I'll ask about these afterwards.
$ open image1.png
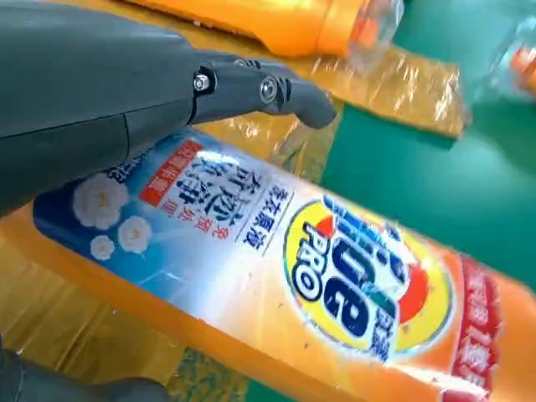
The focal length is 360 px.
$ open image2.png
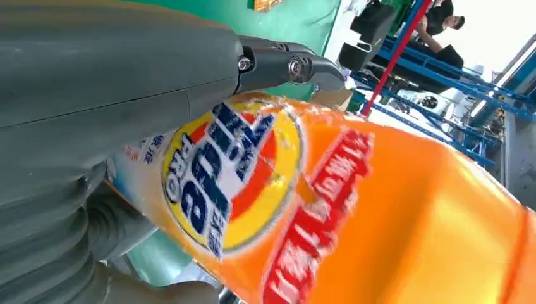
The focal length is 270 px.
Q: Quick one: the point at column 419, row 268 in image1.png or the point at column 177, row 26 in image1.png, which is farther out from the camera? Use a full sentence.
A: Seen from the camera, of the point at column 177, row 26 in image1.png and the point at column 419, row 268 in image1.png the further one is the point at column 177, row 26 in image1.png.
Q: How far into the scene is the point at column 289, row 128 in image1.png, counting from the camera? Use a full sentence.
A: From the lens, the point at column 289, row 128 in image1.png is about 10.5 inches away.
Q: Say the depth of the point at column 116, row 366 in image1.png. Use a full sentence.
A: The point at column 116, row 366 in image1.png has a depth from the camera of 5.9 inches.
